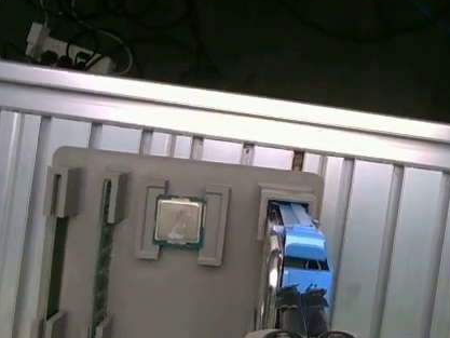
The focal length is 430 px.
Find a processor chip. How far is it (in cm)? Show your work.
Position in the image: (178, 215)
Edges: (177, 245), (181, 197)
Size in pixels = sqrt((181 - 177)^2 + (245 - 197)^2) = 48 px
Actual size: about 3.5 cm
Depth = focal length * actual size / size in pixels = 430 * 3.5 / 48 = 31.4 cm
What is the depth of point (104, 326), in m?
0.31
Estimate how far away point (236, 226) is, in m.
0.33
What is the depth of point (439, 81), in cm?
117.2
